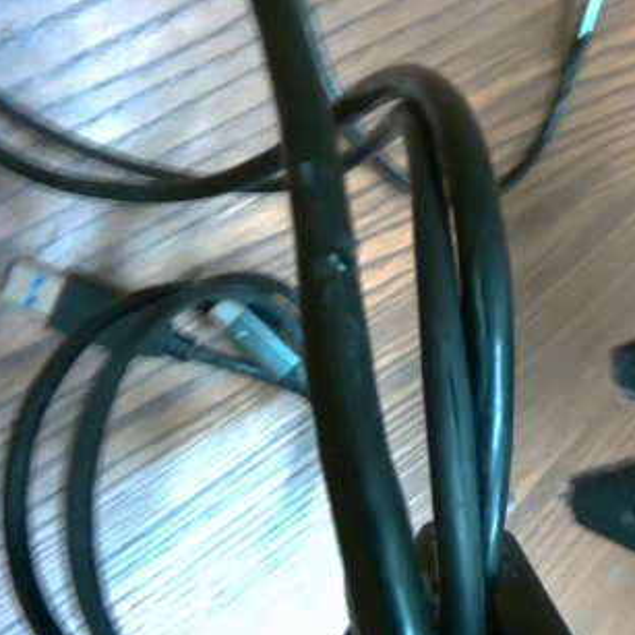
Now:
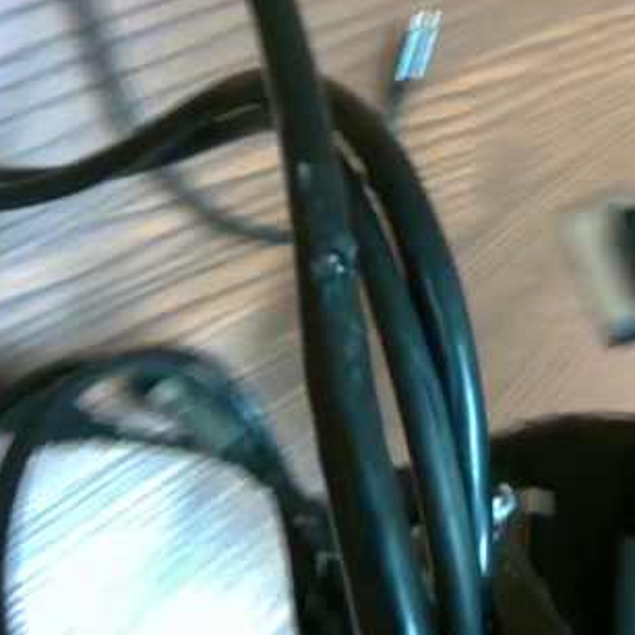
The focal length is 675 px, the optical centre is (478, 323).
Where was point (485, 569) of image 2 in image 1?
on the gripper
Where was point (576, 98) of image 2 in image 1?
out of view
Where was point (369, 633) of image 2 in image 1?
on the gripper
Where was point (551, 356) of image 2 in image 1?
out of view
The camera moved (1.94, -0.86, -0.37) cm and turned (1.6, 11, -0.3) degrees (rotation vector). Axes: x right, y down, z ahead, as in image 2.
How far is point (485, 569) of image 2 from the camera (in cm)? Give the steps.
In image 1: it moves with the camera, so can't triangulate
Estimated depth ≈ 7.3 cm
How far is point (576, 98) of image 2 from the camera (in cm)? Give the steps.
In image 1: out of view, so can't triangulate
Estimated depth ≈ 38.8 cm
